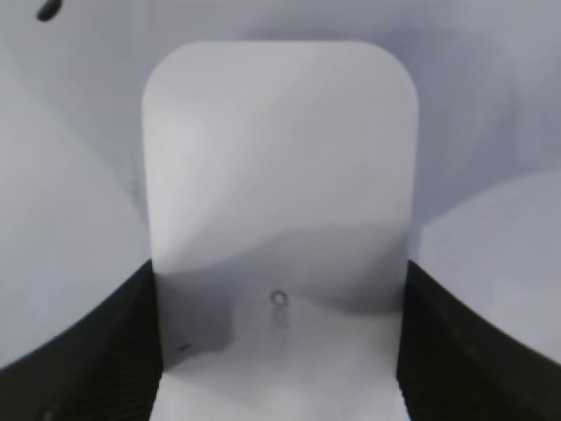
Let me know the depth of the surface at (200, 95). about 93 millimeters
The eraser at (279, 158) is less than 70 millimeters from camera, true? no
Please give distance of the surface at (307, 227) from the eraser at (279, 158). about 17 millimeters
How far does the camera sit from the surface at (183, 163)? about 97 millimeters
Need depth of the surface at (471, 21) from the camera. about 143 millimeters
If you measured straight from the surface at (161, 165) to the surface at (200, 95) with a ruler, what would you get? about 18 millimeters
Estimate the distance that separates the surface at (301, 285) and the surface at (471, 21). about 106 millimeters
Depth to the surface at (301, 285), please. about 101 millimeters
